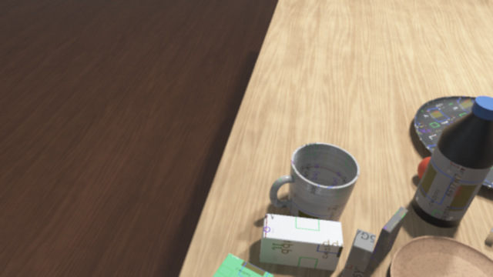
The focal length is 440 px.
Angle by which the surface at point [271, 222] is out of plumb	90°
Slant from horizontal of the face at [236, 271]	0°
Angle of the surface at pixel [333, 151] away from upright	3°
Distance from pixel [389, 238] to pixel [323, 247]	7.3cm
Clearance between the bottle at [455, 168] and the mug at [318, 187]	9.3cm
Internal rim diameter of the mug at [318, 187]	7.9cm
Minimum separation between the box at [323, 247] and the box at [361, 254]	0.8cm
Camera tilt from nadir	52°
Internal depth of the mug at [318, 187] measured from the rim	7.4cm
